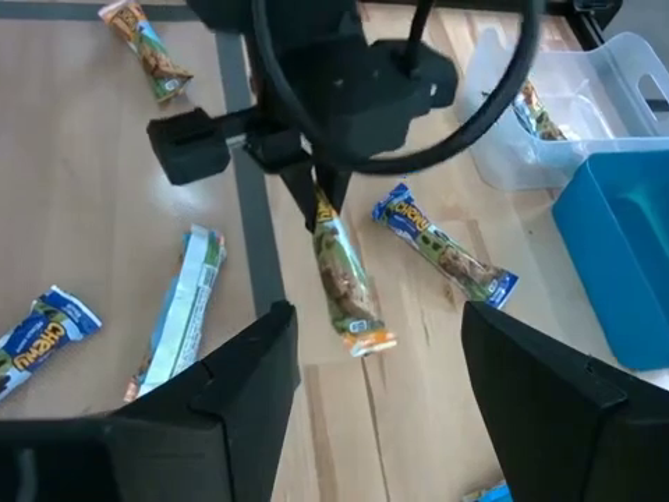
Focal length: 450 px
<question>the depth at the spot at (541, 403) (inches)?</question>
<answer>3 inches.</answer>
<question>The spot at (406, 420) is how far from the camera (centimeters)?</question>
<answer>32 centimeters.</answer>
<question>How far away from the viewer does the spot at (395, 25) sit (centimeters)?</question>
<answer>52 centimeters.</answer>
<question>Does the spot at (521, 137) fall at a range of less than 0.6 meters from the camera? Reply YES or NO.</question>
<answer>YES.</answer>
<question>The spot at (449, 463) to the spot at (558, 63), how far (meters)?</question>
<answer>0.42 meters.</answer>
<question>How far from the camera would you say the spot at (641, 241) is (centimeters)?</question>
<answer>44 centimeters.</answer>
